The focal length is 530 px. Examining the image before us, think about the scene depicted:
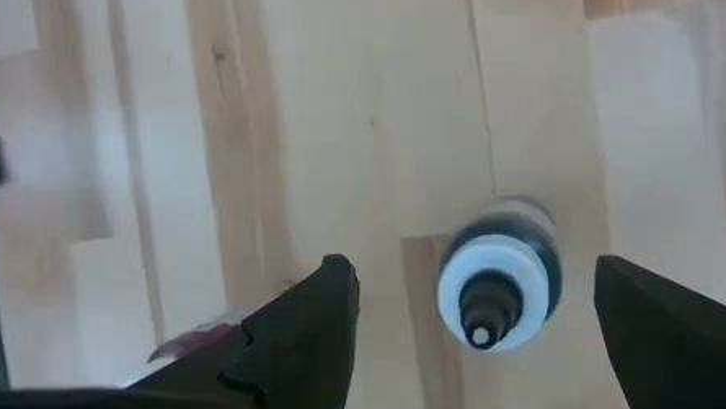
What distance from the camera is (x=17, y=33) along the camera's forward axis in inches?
11.29

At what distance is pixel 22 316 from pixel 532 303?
11.11 inches

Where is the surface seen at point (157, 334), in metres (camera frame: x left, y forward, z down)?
(0.098, 0.273, 0.063)

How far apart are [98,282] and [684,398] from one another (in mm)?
275

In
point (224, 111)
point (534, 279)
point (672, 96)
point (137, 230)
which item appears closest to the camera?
point (534, 279)

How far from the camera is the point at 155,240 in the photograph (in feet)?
0.881

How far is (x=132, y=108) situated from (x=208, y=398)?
0.243 meters

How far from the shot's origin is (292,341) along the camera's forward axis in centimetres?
7.2

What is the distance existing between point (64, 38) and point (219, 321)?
0.160m

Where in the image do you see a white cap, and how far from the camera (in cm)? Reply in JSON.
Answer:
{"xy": [460, 269], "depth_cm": 12.9}

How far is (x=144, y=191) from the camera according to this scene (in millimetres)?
269

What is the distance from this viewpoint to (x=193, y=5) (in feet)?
0.822

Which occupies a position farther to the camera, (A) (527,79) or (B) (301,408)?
(A) (527,79)

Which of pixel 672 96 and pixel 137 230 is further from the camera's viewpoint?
pixel 137 230

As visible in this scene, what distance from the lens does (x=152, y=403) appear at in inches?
1.71

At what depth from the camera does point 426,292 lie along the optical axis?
0.227 m

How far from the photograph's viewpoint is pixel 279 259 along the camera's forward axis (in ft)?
0.812

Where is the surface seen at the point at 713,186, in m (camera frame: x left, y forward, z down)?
(-0.134, 0.186, -0.007)
